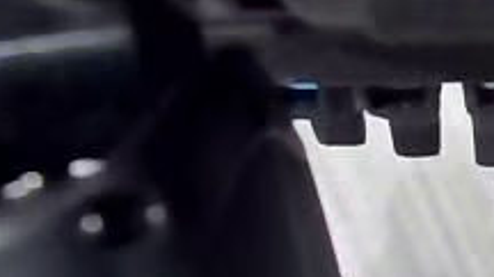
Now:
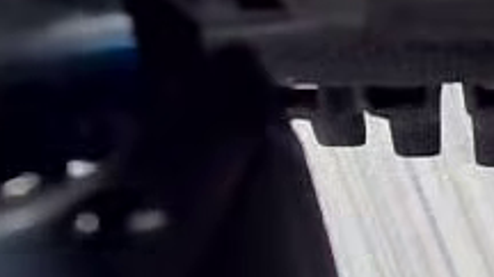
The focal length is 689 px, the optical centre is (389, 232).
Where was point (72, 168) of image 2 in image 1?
on the gripper
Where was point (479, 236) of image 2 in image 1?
out of view
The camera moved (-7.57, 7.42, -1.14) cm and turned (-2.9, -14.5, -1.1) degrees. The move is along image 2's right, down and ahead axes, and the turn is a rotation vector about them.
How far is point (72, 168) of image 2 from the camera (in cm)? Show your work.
Same point in image 1: it moves with the camera, so can't triangulate
Estimated depth ≈ 5.4 cm
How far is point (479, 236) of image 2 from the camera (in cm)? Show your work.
Same point in image 1: out of view, so can't triangulate
Estimated depth ≈ 88.5 cm
